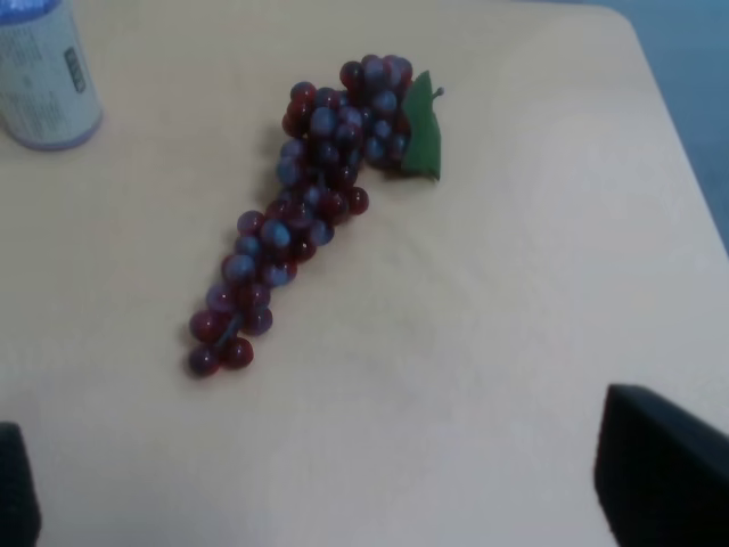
<question>How do the surface at <255, 478> and the white can @ <40, 80> compare, which is closer to the camera?</question>
<answer>The surface at <255, 478></answer>
<question>Looking at this photo, what's the depth of the desk @ <478, 343>?</question>
<answer>422 millimeters</answer>
<question>please estimate depth for the surface at <401, 244></question>
<answer>461 millimeters</answer>
<question>Which of the two, the surface at <491, 520> or the grapes @ <309, 205>, is further from the camera?</question>
<answer>The grapes @ <309, 205></answer>
<question>Find the depth of the surface at <279, 296>.</question>
<answer>432 millimeters</answer>
